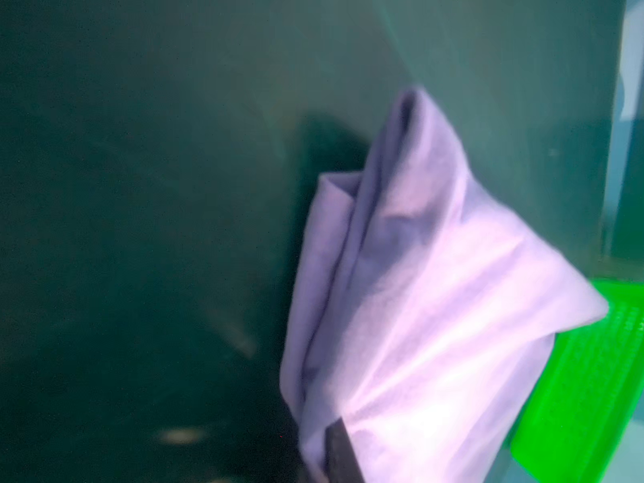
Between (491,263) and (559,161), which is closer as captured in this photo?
(491,263)

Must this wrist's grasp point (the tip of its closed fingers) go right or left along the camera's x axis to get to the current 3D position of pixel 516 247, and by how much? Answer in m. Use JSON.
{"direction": "right", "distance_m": 0.080}

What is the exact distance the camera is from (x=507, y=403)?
7.64 inches

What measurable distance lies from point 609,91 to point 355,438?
349mm

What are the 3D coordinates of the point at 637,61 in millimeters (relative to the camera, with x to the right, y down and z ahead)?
(284, -152, 250)

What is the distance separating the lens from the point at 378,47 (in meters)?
0.075

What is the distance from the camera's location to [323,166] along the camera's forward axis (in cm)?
7.4

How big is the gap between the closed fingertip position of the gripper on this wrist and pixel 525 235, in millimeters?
103

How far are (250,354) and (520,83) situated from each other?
0.542 feet

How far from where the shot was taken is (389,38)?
0.251 ft

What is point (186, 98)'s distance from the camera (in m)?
0.052

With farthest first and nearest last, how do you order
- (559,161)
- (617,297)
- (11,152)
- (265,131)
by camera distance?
(617,297)
(559,161)
(265,131)
(11,152)

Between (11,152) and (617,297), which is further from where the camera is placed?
(617,297)

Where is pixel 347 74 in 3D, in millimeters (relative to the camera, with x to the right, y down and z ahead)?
(7, -41, 71)

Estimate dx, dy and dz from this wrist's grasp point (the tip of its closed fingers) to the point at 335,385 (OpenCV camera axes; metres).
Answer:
(0.006, -0.014, -0.016)

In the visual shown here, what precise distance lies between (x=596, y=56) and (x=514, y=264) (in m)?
0.199

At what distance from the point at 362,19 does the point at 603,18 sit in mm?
231

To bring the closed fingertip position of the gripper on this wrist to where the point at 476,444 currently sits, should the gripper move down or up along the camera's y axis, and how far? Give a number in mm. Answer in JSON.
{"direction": "down", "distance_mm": 77}

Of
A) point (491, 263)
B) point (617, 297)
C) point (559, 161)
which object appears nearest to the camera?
point (491, 263)

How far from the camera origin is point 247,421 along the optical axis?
8.2 centimetres

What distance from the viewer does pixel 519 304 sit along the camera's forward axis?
0.128 m

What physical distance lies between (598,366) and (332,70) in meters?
0.553

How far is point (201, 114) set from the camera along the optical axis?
0.054 meters

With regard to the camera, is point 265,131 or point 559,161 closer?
point 265,131

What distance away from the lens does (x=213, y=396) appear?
0.072 meters

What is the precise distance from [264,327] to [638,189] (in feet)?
1.776

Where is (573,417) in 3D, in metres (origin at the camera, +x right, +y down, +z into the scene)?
(0.362, 0.236, 0.388)
